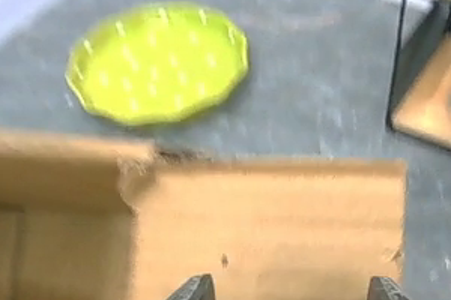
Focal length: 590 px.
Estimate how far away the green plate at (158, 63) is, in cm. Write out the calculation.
Real size ~ 19.6 cm
Opposite edges: (66, 75), (246, 52)
Apparent size = sqrt((246 - 66)**2 + (75 - 52)**2) = 181 px
Depth = focal length * real size / apparent size = 590 * 19.6 / 181 = 63.9 cm
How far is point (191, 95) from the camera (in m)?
0.624
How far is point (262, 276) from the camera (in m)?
0.174
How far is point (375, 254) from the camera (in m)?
0.163
